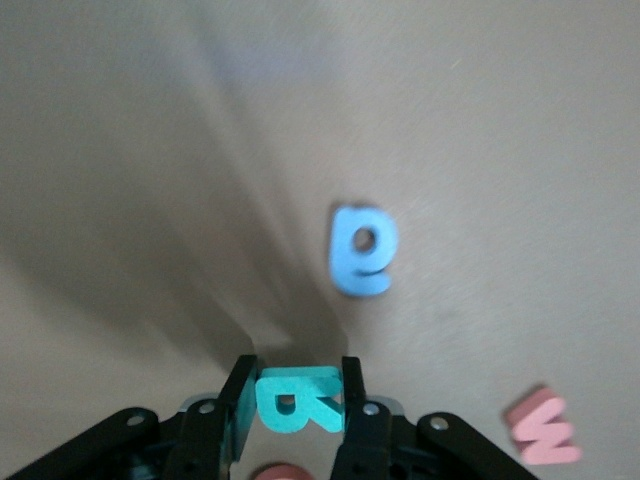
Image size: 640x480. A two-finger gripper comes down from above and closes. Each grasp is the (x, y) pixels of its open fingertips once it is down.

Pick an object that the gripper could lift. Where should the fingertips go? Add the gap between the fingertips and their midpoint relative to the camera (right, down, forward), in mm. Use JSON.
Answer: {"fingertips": [[302, 247], [417, 251]], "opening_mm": 44, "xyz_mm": [14, 2, 149]}

